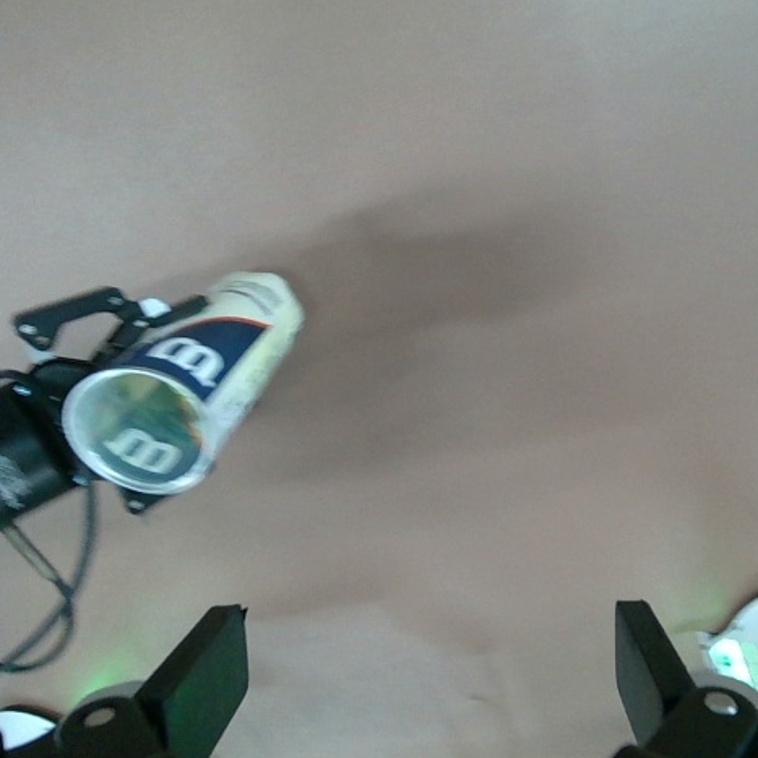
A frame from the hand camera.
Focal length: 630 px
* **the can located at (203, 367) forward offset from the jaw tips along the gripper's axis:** 196 mm
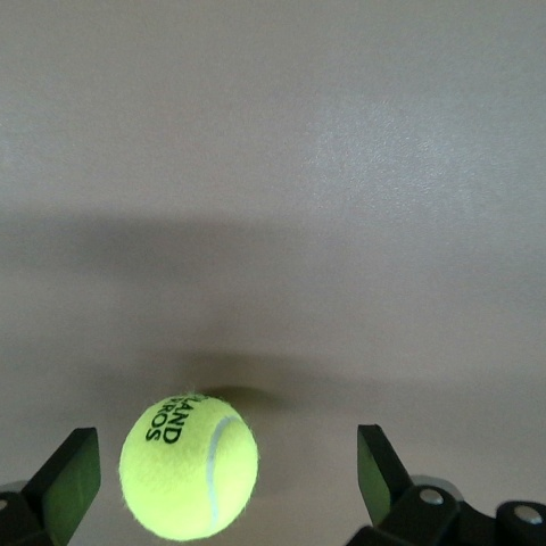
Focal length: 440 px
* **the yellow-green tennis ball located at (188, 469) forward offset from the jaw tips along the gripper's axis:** 24 mm
